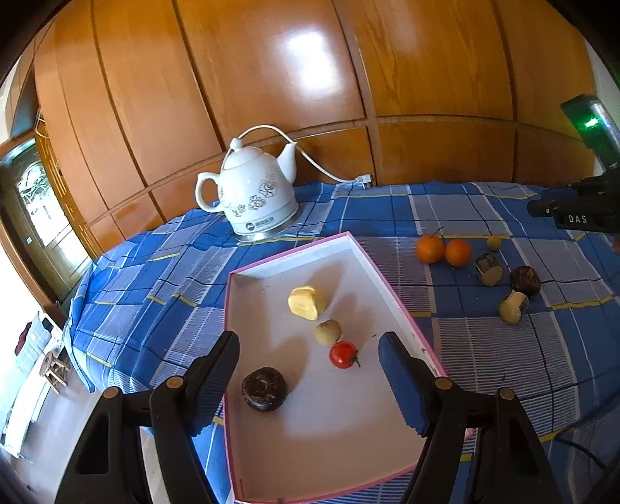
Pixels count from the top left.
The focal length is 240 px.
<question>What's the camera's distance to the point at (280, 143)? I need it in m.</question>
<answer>Roughly 0.529 m.</answer>
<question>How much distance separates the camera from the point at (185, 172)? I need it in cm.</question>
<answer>Roughly 63.4 cm.</answer>
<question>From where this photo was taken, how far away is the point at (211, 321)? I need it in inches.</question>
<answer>Roughly 12.5 in.</answer>
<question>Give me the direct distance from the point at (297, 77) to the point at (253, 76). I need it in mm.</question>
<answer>Roughly 110 mm.</answer>
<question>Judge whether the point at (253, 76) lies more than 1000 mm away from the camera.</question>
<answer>No.</answer>
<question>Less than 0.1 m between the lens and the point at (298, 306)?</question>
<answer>No.</answer>
